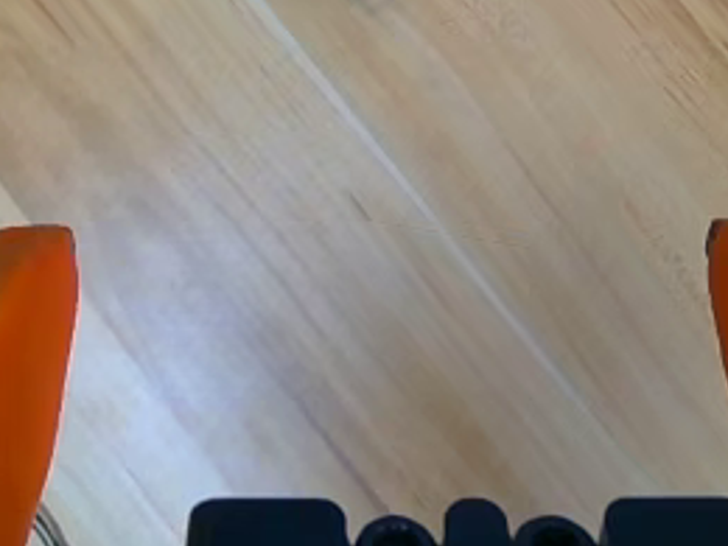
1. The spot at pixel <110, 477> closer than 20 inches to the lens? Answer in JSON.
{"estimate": true}
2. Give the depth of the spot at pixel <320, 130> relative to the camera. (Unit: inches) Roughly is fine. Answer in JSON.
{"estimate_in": 12}
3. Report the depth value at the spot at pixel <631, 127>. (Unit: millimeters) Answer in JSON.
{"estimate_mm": 310}
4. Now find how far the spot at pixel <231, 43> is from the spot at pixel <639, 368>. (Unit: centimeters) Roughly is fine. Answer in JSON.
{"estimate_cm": 15}
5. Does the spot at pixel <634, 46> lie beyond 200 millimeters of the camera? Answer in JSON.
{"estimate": true}
